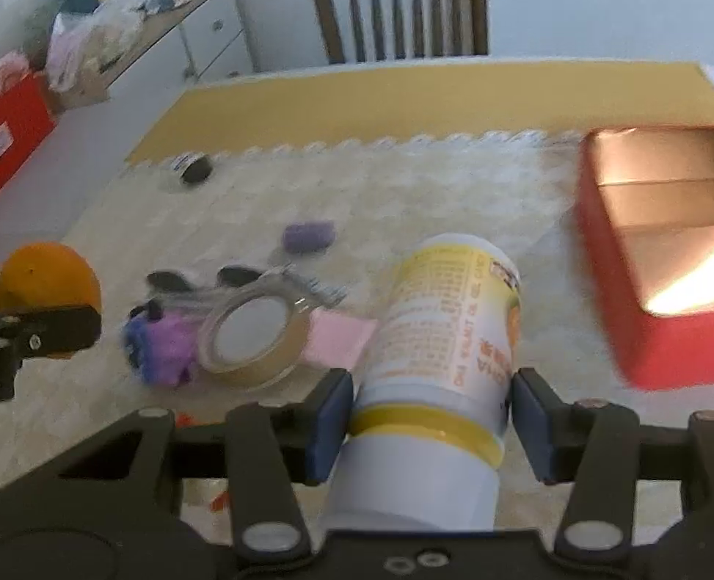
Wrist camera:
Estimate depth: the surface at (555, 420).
around 9.8 cm

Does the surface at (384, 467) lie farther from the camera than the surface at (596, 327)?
nope

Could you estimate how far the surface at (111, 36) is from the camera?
around 81.4 cm

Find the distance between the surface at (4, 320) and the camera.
around 16.6 cm

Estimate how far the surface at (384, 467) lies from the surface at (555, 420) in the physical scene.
around 3.7 cm

